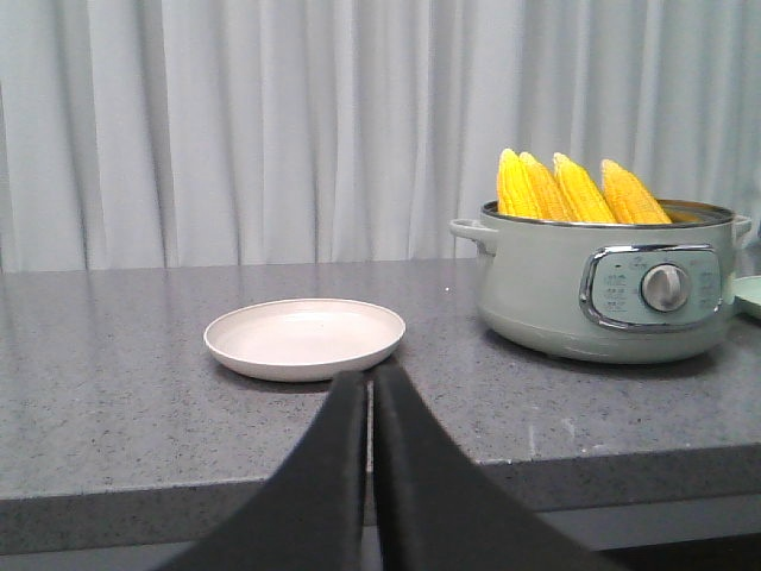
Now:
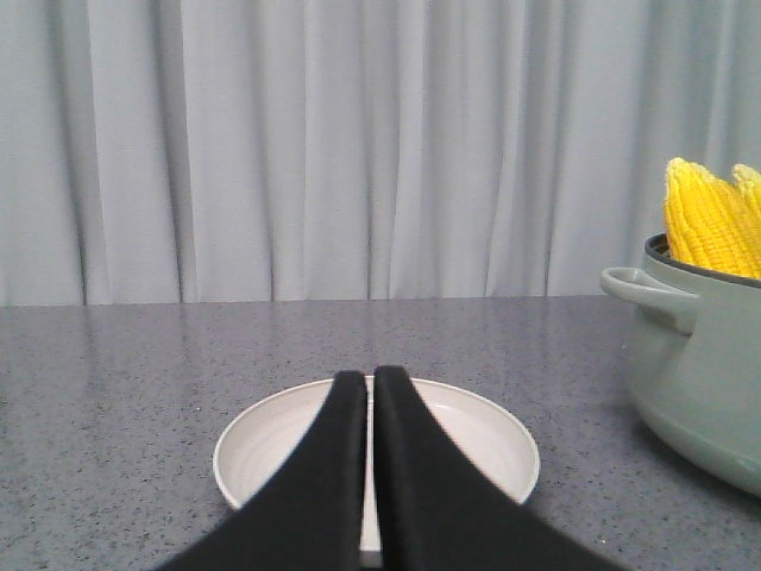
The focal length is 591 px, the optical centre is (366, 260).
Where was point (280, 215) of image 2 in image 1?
[244, 198]
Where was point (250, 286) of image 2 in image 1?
[221, 253]
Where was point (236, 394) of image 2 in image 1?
[214, 317]
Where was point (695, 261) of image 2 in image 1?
[507, 212]
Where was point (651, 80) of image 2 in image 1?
[527, 91]
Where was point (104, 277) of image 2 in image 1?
[102, 248]
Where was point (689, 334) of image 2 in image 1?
[494, 255]
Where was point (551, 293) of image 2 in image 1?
[457, 256]
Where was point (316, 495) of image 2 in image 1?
on the gripper
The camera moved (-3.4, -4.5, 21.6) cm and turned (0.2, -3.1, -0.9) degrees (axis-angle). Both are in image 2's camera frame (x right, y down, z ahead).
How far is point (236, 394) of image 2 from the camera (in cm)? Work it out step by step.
Match in image 1: (214, 317)
Lens distortion: small
Corrected for the turn = (214, 317) rotated by (-0.2, 3.1, 0.9) degrees = (247, 316)
Disparity in y = 316 - 394 = -78 px
Pixels from centre = 316 - 260 = 56 px
Depth = (focal length * move down - pixels from centre * move ahead) / disparity = (591 * (-4.5) - 56 * 21.6) / (-78) = (-2659.5 - 1209.6) / (-78) = -3869.1 / (-78) = 49.6 cm
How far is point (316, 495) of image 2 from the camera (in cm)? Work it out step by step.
Match in image 1: it moves with the camera, so can't triangulate
Depth: about 7.5 cm
